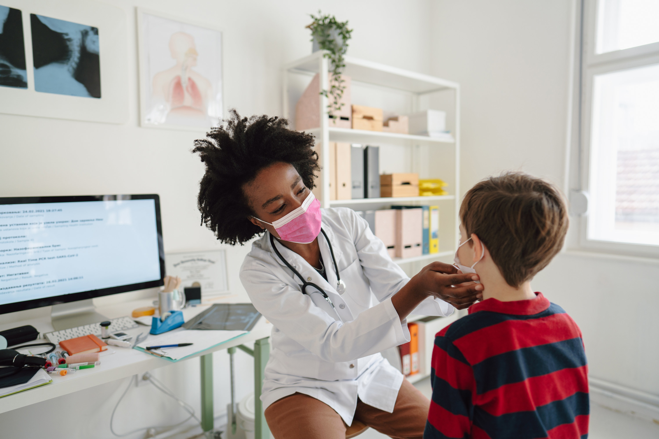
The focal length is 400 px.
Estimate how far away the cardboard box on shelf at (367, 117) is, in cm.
236.5
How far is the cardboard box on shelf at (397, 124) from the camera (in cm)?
257.2
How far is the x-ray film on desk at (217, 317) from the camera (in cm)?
158.0
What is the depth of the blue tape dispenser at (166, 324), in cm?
145.7
